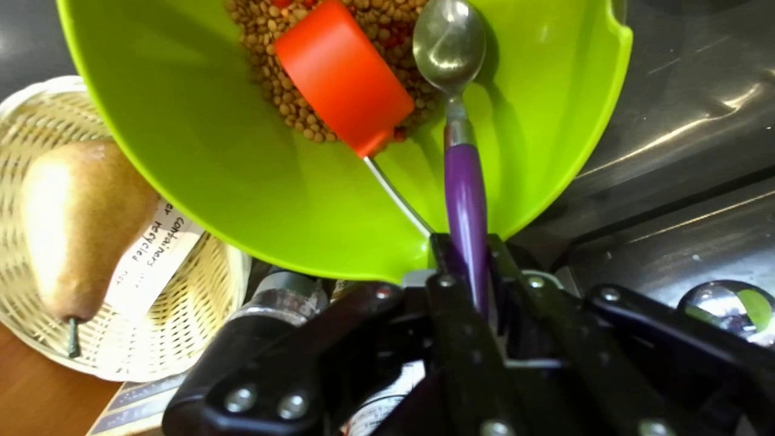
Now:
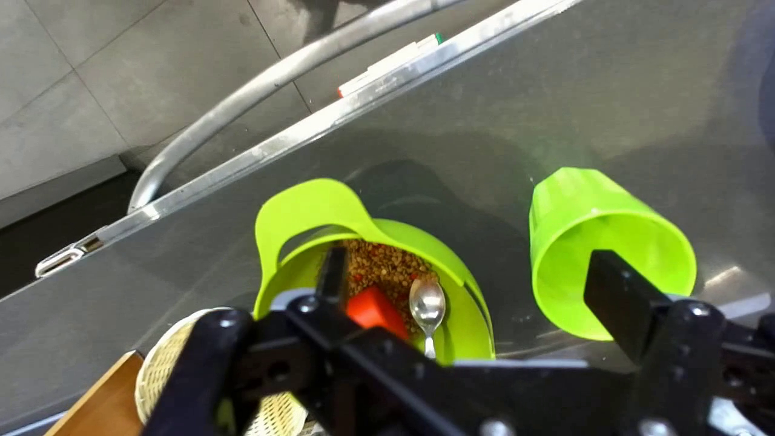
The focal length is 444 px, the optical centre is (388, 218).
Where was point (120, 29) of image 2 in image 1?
out of view
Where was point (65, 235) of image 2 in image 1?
out of view
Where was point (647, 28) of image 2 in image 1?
out of view
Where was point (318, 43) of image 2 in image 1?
out of view
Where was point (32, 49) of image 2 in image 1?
out of view
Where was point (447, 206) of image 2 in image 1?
out of view
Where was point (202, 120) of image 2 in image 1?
out of view
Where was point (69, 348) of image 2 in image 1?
out of view
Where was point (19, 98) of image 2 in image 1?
out of view
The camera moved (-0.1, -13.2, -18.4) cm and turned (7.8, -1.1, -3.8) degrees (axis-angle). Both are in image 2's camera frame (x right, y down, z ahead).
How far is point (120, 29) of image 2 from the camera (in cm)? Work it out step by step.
Match in image 1: out of view, so can't triangulate
Depth ≈ 128.0 cm
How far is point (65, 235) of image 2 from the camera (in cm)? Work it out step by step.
Match in image 1: out of view, so can't triangulate
Depth ≈ 121.3 cm
